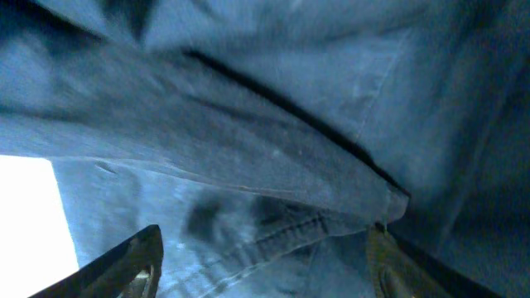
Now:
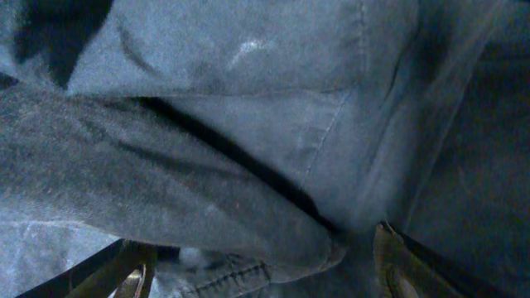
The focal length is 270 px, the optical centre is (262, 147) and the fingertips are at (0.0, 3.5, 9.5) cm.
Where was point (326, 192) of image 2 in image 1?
[383, 141]
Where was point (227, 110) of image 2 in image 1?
[281, 64]
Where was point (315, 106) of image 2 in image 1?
[371, 51]
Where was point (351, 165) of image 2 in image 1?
[411, 110]
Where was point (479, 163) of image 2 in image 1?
out of view
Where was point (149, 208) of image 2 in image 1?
[223, 150]
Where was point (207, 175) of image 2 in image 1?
[269, 124]
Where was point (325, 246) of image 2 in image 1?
[385, 196]
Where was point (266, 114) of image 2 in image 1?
[320, 65]
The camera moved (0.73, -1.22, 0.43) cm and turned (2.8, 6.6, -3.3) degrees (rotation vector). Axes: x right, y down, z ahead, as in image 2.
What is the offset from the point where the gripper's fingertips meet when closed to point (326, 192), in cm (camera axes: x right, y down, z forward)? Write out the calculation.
Same point in image 1: (383, 141)
Lens distortion: small
With the camera's turn undone = (383, 141) rotated by (-2.8, -6.6, 3.3) degrees = (347, 160)
Shift in y = 160 - 192 = -32 px
Pixels from centre = 160 - 147 = 13 px
Depth = (focal length × move down - pixels from centre × move ahead) / shift = (270 × (-1.22) - 13 × 0.43) / (-32) = (-329.4 - 5.59) / (-32) = -334.99 / (-32) = 10.5 cm
Right of the camera = (x - centre x) × depth / focal length = (326 - 262) × 10.5 / 270 = 2.5 cm
Down from the camera = (y - centre y) × depth / focal length = (192 - 147) × 10.5 / 270 = 1.8 cm
Offset = (right, down, depth) - fingertips = (2.5, 1.8, 10.5) - (0.0, 3.5, 9.5) = (2.5, -1.7, 1.0) cm
Is that point where the fingertips would close? no
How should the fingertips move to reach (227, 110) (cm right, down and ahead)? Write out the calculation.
Same point in image 1: (281, 64)
Lens distortion: small
With the camera's turn undone = (281, 64) rotated by (-2.8, -6.6, 3.3) degrees = (254, 79)
Shift in y = 79 - 110 = -31 px
Pixels from centre = 79 - 147 = -68 px
Depth = (focal length × move down - pixels from centre × move ahead) / shift = (270 × (-1.22) - (-68) × 0.43) / (-31) = (-329.4 - (-29.24)) / (-31) = -300.16 / (-31) = 9.7 cm
Right of the camera = (x - centre x) × depth / focal length = (227 - 262) × 9.7 / 270 = -1.3 cm
Down from the camera = (y - centre y) × depth / focal length = (110 - 147) × 9.7 / 270 = -1.3 cm
Offset = (right, down, depth) - fingertips = (-1.3, -1.3, 9.7) - (0.0, 3.5, 9.5) = (-1.3, -4.8, 0.2) cm
Is that point where the fingertips would close? no
